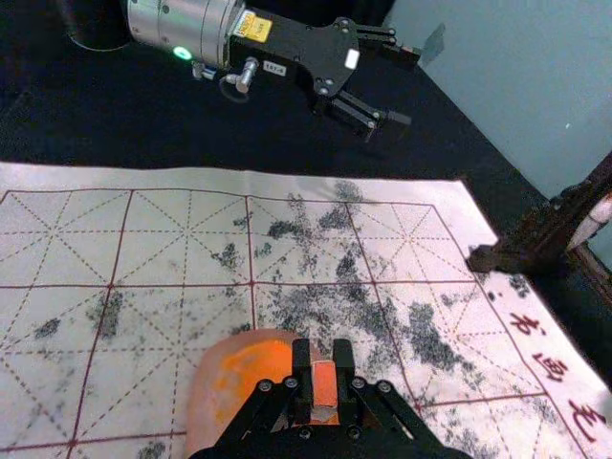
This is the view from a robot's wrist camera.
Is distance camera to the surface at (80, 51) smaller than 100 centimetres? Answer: Yes.
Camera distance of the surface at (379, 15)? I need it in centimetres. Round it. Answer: 83 centimetres.
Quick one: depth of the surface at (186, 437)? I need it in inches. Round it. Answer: 8 inches.
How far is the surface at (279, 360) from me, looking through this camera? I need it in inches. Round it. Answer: 9 inches.
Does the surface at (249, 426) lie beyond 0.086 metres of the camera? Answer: Yes.
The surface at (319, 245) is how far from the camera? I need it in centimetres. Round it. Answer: 33 centimetres.
